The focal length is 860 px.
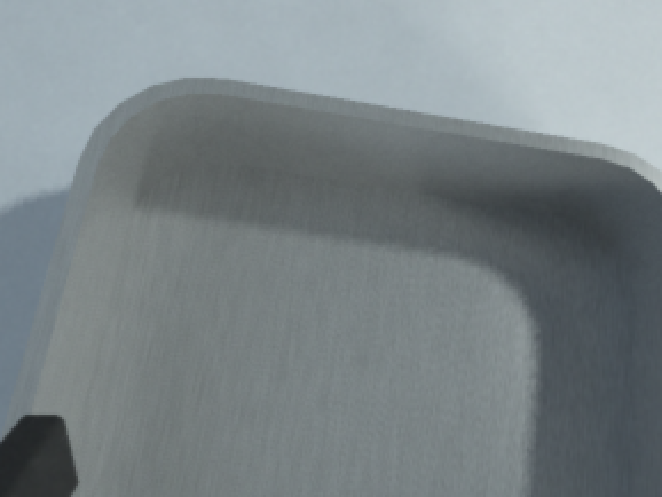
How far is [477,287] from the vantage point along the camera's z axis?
0.419 metres

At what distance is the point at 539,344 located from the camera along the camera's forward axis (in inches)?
16.12

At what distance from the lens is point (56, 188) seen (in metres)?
0.433

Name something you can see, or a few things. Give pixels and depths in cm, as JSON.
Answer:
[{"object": "bin", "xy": [356, 482], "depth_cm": 38.4}]

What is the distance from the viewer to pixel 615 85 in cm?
46.8

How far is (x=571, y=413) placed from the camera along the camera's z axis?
0.398 metres

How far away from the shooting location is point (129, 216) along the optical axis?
1.383 ft

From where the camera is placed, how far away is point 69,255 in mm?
349
